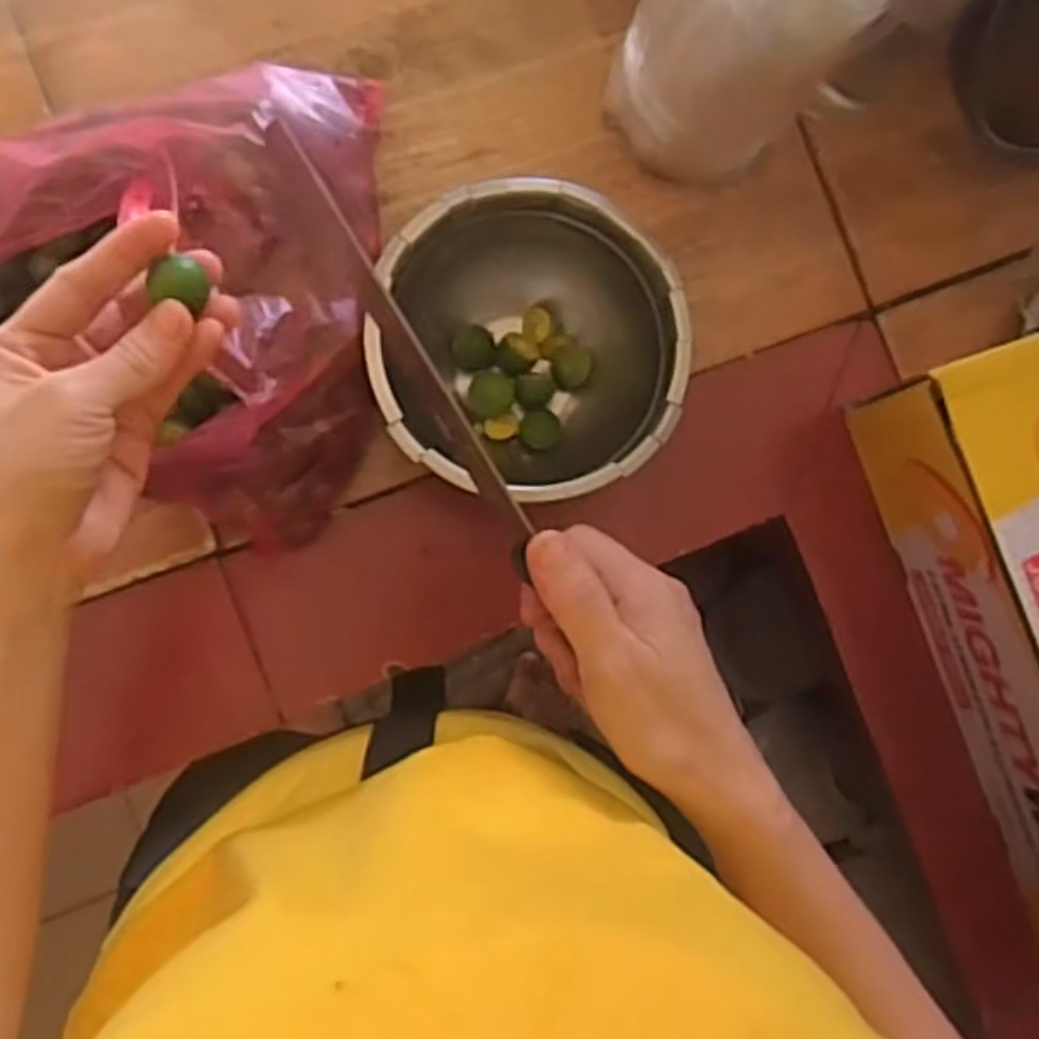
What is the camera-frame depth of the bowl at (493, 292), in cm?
51.7
